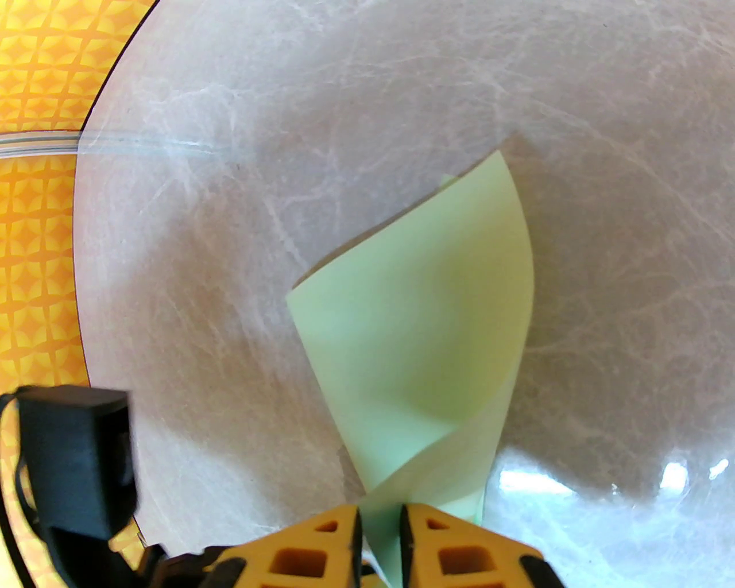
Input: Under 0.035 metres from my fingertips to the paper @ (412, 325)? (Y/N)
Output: N.
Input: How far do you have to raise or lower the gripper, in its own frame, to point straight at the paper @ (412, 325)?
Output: Up by 0.029 metres.
